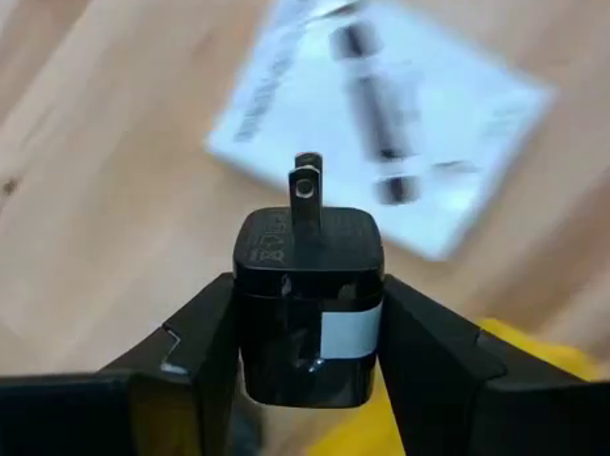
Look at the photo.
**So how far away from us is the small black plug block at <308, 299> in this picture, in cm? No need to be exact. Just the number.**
9

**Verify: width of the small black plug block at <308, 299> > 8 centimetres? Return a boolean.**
False

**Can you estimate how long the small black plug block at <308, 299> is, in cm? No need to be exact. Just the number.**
6

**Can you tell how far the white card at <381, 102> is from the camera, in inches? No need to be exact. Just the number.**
7

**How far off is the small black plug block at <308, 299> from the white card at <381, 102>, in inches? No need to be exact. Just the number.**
4

